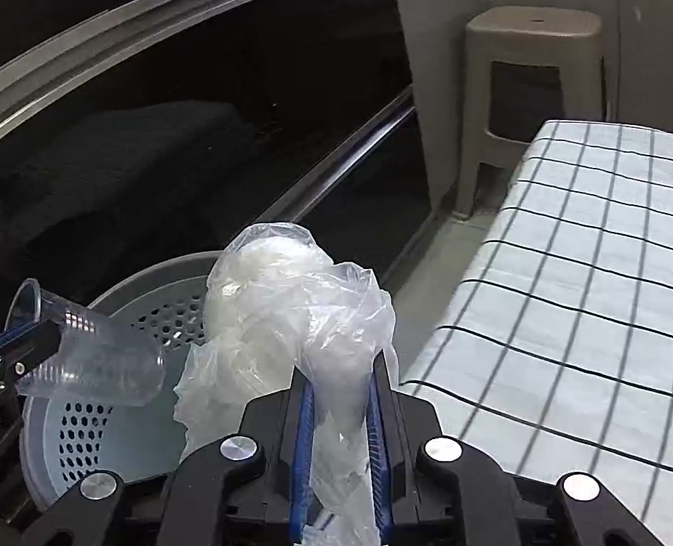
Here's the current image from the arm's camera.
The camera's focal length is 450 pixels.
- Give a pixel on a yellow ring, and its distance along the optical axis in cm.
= not in this picture
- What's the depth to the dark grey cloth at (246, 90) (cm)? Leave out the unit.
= not found
- Does the camera see pixel (633, 17) at a greater distance than the bin at (132, 441)?
= yes
